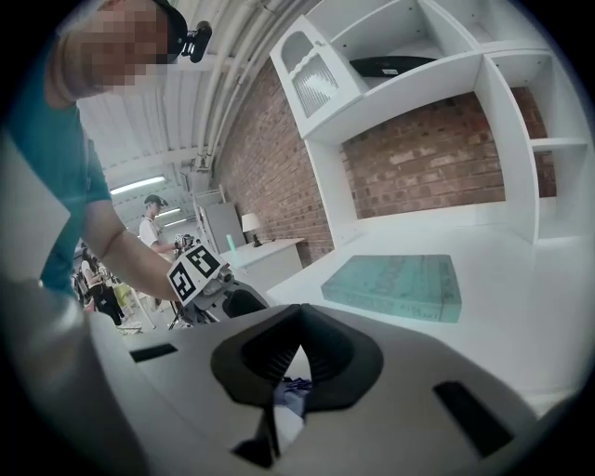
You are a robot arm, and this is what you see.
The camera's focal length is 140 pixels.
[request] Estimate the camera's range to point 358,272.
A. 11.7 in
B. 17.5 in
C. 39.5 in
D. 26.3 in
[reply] A
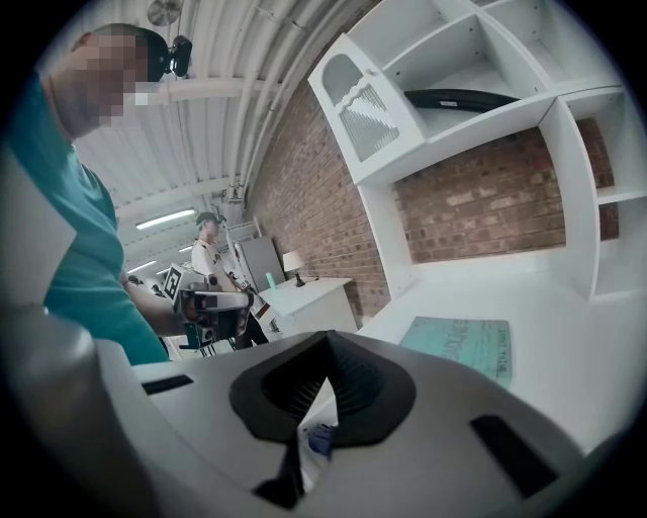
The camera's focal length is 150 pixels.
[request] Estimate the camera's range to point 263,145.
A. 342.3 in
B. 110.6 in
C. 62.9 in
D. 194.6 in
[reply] C
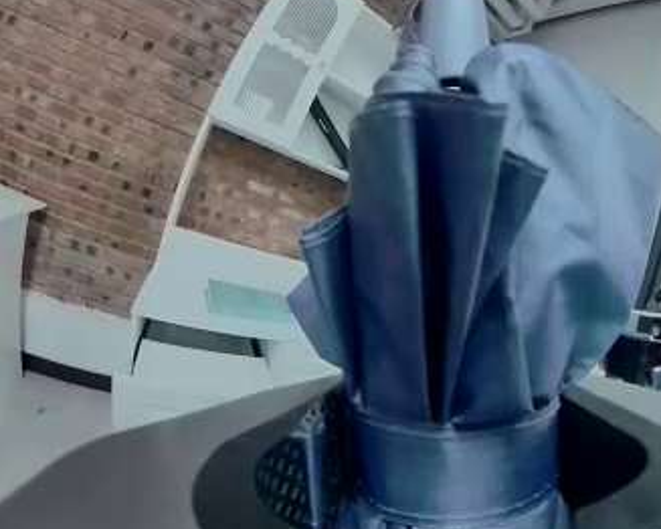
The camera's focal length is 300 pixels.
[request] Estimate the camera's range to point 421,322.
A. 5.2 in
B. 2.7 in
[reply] B
